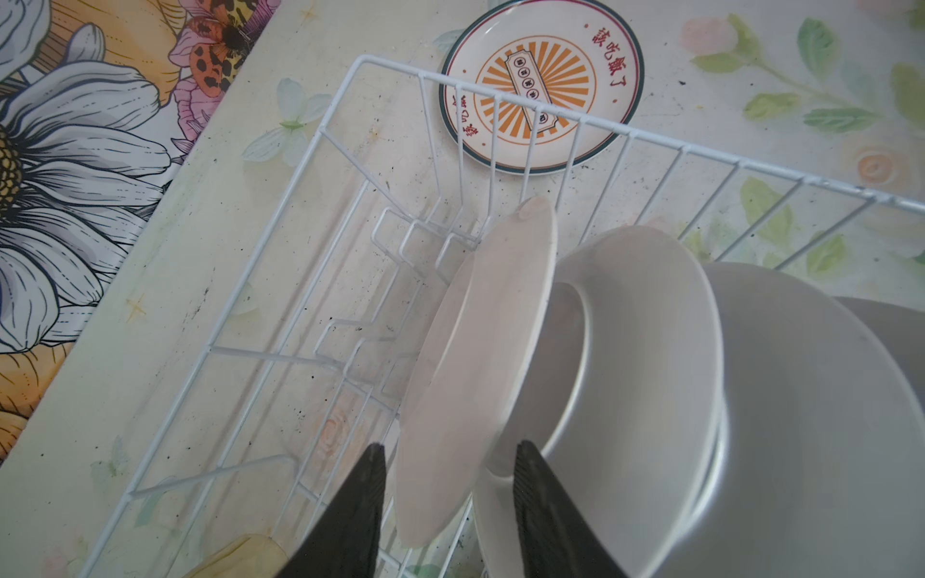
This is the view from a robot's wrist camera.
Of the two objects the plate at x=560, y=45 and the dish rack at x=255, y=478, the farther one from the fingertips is the plate.
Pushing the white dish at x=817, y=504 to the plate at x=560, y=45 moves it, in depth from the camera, farther
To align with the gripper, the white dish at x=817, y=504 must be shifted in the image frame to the left.
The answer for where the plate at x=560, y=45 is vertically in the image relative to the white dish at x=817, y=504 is up.
